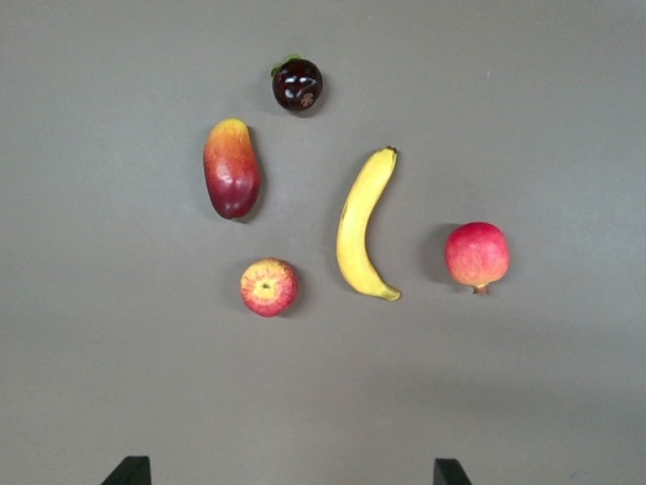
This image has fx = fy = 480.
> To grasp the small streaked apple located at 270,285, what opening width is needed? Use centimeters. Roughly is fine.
Around 7 cm across.
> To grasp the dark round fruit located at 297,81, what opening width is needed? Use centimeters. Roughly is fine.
Around 6 cm across.
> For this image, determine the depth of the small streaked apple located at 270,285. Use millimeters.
About 585 mm from the camera.
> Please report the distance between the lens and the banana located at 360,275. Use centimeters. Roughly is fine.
The depth is 60 cm.
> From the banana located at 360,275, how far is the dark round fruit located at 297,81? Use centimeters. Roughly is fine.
It's about 24 cm.
